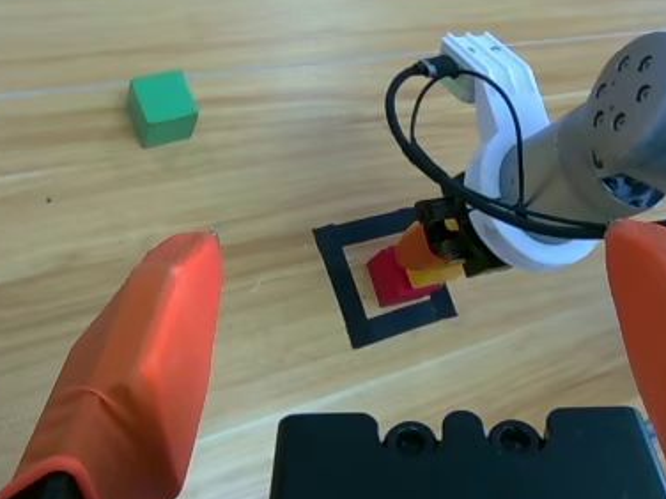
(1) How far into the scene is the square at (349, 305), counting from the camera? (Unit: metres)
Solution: approx. 0.562 m
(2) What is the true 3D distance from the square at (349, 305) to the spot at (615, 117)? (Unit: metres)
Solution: approx. 0.300 m
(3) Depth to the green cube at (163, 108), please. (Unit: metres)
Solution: approx. 0.520 m
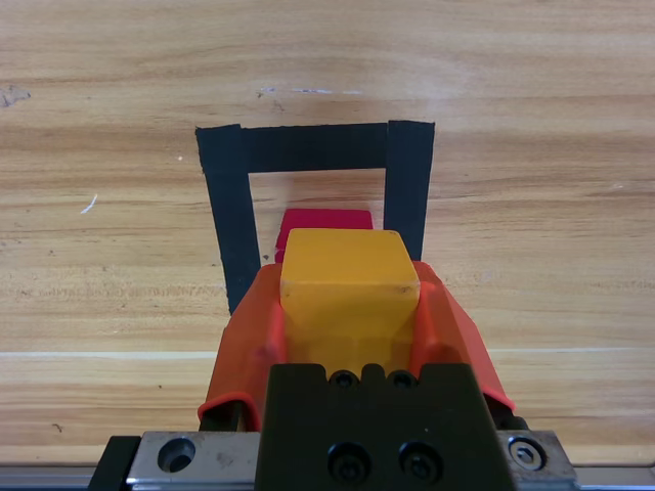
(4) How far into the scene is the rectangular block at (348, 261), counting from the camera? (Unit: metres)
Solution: approx. 0.121 m
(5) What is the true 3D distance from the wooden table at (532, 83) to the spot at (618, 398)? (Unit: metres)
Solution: approx. 0.212 m
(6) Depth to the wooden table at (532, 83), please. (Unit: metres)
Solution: approx. 0.160 m
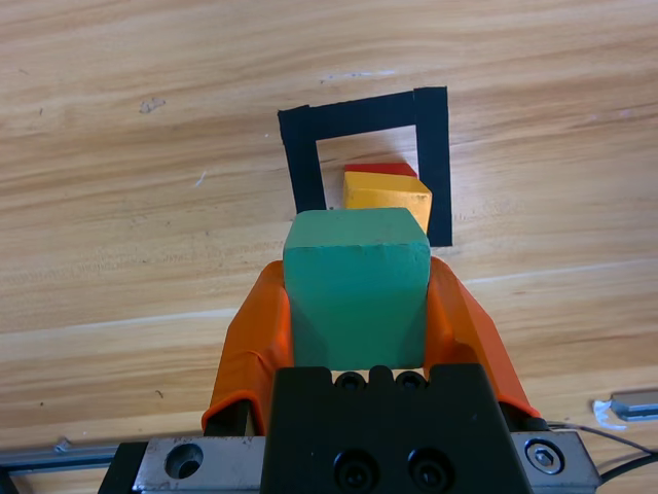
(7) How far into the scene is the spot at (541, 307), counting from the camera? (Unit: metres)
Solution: approx. 0.291 m
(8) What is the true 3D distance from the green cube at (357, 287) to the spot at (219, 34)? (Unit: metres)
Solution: approx. 0.190 m
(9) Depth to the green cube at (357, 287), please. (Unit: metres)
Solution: approx. 0.120 m
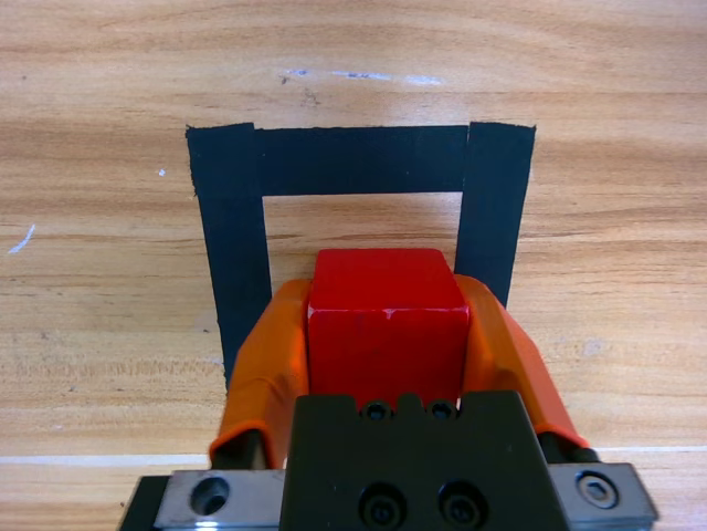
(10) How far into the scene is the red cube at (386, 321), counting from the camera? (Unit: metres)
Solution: approx. 0.110 m
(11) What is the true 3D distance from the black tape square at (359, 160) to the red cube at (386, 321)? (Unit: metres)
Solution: approx. 0.050 m
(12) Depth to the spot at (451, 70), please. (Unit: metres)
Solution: approx. 0.120 m
